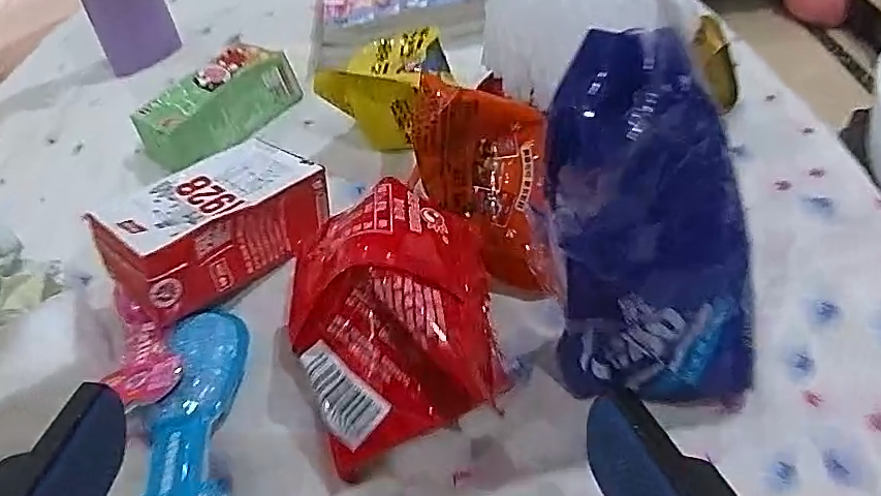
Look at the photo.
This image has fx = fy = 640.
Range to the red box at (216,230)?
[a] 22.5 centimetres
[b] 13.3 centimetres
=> [a]
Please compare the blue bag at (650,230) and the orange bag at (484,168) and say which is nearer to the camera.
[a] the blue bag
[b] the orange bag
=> [a]
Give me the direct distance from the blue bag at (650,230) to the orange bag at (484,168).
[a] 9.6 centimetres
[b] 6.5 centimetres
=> [a]
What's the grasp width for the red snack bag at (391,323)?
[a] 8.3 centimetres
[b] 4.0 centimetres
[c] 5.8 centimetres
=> [c]
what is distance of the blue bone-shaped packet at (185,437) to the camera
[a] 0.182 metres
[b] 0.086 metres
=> [a]
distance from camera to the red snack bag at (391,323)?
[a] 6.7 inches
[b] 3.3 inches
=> [a]
